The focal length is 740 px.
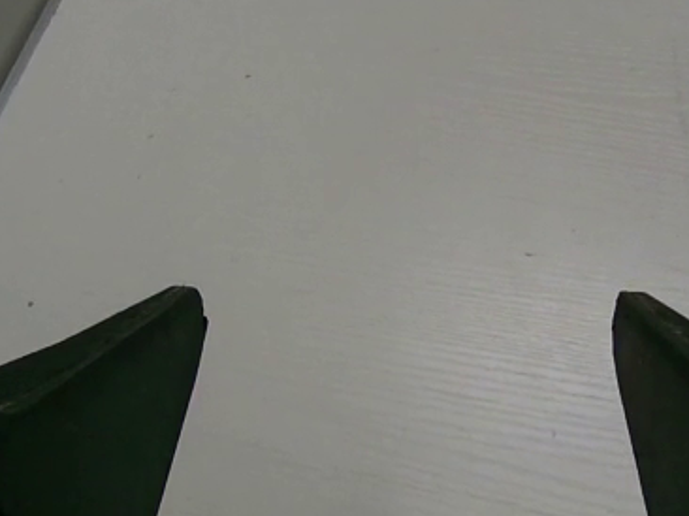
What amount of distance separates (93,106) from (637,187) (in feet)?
0.987

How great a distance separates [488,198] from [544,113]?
5.9cm

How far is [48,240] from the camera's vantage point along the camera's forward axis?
40.1 centimetres

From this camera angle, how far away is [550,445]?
0.320 meters

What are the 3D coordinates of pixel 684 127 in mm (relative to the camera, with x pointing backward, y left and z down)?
(-365, -177, -68)

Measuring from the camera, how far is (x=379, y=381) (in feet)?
1.127

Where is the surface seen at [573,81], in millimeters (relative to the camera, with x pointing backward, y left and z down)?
(-385, -124, -95)

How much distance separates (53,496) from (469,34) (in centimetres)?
36.1

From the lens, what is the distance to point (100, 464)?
112 millimetres

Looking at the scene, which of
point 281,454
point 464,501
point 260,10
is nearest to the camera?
point 464,501

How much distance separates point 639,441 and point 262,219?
279 mm

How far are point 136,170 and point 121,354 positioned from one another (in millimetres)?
306

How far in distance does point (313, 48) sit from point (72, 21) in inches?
5.96

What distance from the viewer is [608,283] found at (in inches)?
13.46

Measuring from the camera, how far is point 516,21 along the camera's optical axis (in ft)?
1.331

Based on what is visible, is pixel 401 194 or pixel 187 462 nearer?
pixel 187 462

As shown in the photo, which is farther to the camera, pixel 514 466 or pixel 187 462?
pixel 187 462

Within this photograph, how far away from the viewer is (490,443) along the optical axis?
0.325 m

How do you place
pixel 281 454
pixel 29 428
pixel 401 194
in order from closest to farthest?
1. pixel 29 428
2. pixel 281 454
3. pixel 401 194

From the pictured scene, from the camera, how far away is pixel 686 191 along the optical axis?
35.2 cm

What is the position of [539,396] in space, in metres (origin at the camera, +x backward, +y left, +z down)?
(-0.328, -0.088, 0.062)

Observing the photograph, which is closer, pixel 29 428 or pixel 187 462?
pixel 29 428

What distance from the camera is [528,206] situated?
0.363 m
